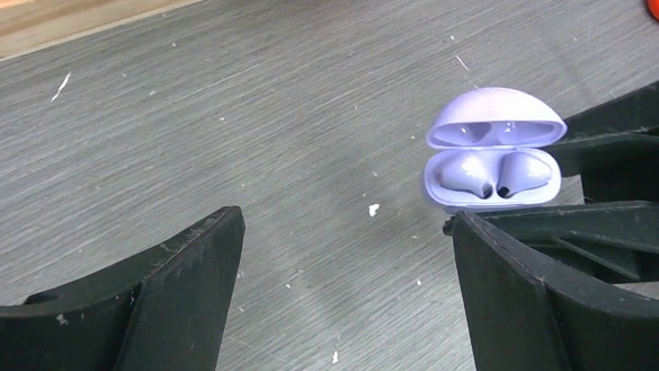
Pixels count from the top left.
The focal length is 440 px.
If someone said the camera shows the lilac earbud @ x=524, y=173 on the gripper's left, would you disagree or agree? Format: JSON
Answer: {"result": "disagree"}
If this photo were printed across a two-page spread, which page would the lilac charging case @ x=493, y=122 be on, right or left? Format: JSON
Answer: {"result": "right"}
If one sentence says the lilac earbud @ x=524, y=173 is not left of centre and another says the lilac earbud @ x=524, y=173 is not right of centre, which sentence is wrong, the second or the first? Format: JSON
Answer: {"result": "the second"}
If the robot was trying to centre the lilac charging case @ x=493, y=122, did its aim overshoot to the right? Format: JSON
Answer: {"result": "no"}
